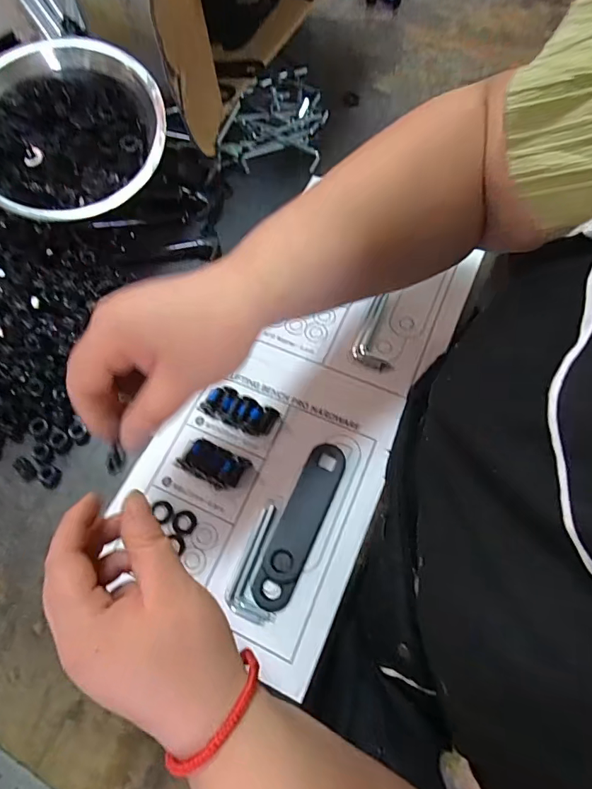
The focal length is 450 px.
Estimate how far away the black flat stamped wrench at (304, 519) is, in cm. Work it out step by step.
Opposite edges: (334, 445), (263, 609)
Actual span across the line of sight ≈ 13.9 cm
Span in the image = √((334 − 263)² + (609 − 445)²) = 179 px
Depth = focal length × actual span / span in the image = 450 × 13.9 / 179 = 34.9 cm
